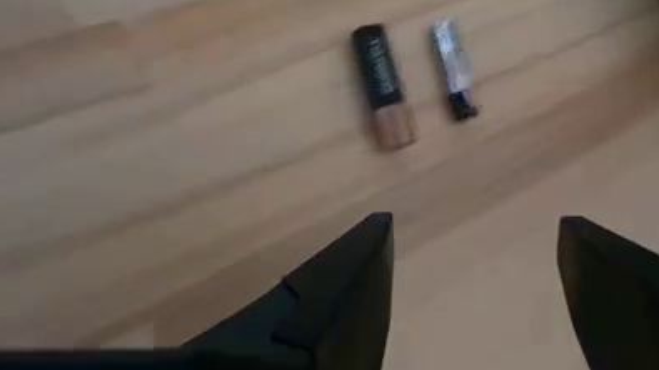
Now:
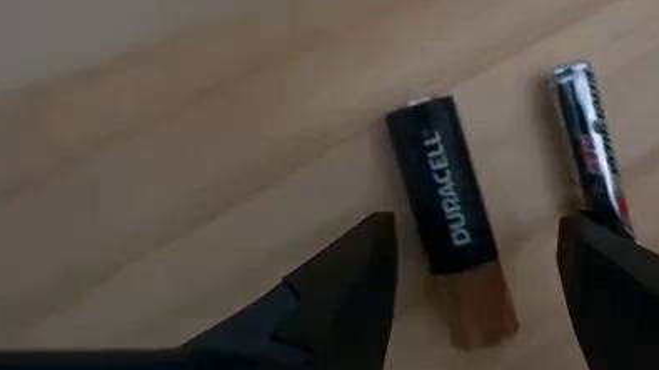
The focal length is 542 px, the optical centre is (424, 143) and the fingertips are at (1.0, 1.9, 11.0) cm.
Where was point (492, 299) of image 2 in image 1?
[403, 123]
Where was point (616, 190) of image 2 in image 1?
[465, 85]
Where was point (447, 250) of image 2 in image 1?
[378, 97]
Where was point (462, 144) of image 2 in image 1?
[388, 46]
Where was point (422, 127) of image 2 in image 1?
[370, 35]
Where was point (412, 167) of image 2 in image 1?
[363, 55]
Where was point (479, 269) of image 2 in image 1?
[395, 106]
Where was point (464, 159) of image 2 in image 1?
[388, 56]
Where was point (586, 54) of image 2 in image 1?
[454, 19]
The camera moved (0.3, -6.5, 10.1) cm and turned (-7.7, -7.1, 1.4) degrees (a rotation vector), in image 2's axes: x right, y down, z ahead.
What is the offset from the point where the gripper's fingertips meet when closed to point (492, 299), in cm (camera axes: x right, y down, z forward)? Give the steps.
In image 1: (403, 123)
Lens distortion: small
Without the rotation = (403, 123) rotated by (7.7, 7.1, -1.4) degrees = (469, 49)
Disparity in y = 49 - 299 = -250 px
Pixels from centre = 49 - 143 = -94 px
Depth = (focal length · move down - pixels from centre · move ahead) / disparity = (542 · (-6.5) - (-94) · 10.1) / (-250) = (-3523 - (-949.4)) / (-250) = -2573.6 / (-250) = 10.3 cm
Right of the camera = (x - centre x) · depth / focal length = (492 - 424) · 10.3 / 542 = 1.3 cm
Down from the camera = (y - centre y) · depth / focal length = (299 - 143) · 10.3 / 542 = 3.0 cm
Offset = (right, down, depth) - fingertips = (1.3, 3.0, 10.3) - (1.0, 1.9, 11.0) = (0.3, 1.1, -0.7) cm
Would the fingertips close on that exact spot? yes
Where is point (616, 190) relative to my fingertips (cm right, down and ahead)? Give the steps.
In image 1: (465, 85)
Lens distortion: small
Without the rotation = (465, 85) rotated by (7.7, 7.1, -1.4) degrees = (533, 6)
Disparity in y = 6 - 190 = -184 px
Pixels from centre = 6 - 143 = -137 px
Depth = (focal length · move down - pixels from centre · move ahead) / disparity = (542 · (-6.5) - (-137) · 10.1) / (-184) = (-3523 - (-1383.7)) / (-184) = -2139.3 / (-184) = 11.6 cm
Right of the camera = (x - centre x) · depth / focal length = (616 - 424) · 11.6 / 542 = 4.1 cm
Down from the camera = (y - centre y) · depth / focal length = (190 - 143) · 11.6 / 542 = 1.0 cm
Offset = (right, down, depth) - fingertips = (4.1, 1.0, 11.6) - (1.0, 1.9, 11.0) = (3.1, -0.9, 0.6) cm
Would the fingertips close on that exact spot? maybe
